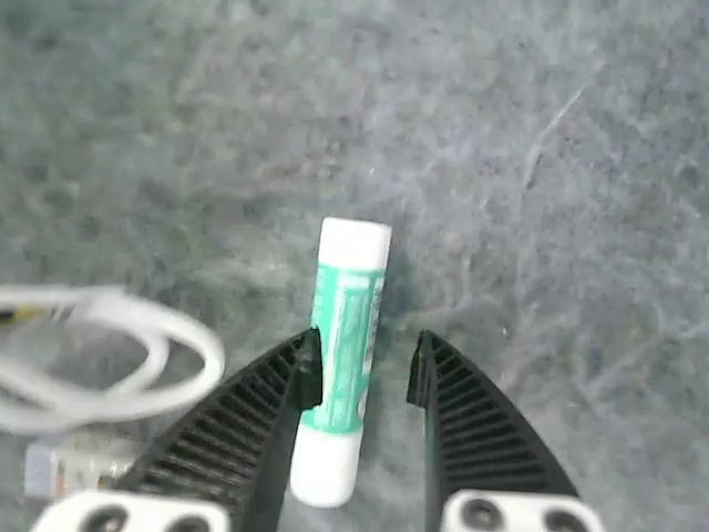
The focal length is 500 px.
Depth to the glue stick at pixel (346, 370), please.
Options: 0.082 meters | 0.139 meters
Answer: 0.139 meters
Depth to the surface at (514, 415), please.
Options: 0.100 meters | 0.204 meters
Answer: 0.100 meters
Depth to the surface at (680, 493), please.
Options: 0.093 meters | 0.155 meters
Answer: 0.155 meters
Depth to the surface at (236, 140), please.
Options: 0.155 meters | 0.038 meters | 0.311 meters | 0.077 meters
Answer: 0.155 meters
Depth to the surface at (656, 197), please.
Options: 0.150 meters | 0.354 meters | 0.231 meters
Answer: 0.150 meters
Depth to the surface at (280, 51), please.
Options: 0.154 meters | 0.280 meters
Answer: 0.154 meters
